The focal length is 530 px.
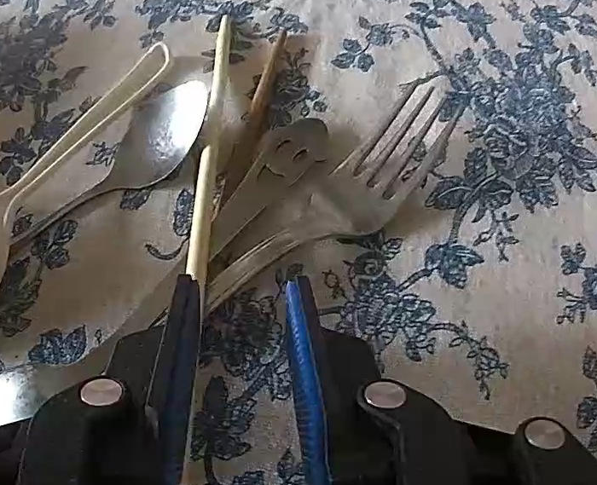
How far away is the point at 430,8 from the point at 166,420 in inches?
8.21

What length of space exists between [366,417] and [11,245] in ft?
0.460

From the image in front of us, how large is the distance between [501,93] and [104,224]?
0.513 feet

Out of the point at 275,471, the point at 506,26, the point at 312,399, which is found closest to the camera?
the point at 312,399

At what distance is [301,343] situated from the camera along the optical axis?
0.333 feet

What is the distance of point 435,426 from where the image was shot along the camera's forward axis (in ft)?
0.249

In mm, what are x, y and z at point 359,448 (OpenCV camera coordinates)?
(10, 32, 76)

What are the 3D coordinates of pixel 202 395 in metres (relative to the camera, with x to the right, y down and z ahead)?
(-0.026, 0.043, 0.140)

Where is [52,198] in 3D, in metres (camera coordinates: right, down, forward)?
(-0.088, -0.014, 0.174)

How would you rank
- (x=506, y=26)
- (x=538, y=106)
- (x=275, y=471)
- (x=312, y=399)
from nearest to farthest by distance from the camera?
(x=312, y=399) < (x=275, y=471) < (x=538, y=106) < (x=506, y=26)

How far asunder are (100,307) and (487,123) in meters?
0.149

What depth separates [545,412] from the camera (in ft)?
0.434

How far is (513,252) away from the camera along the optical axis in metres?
0.157

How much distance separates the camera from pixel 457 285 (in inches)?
6.03

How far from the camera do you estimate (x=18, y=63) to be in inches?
8.36

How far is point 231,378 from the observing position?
0.142 meters

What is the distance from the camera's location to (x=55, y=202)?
0.567ft

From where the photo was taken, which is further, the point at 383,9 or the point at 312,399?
the point at 383,9

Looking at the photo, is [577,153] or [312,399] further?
[577,153]

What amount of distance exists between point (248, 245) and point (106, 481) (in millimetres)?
101

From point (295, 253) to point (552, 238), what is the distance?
8.4cm

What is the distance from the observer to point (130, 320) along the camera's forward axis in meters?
0.147

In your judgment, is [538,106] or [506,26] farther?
[506,26]
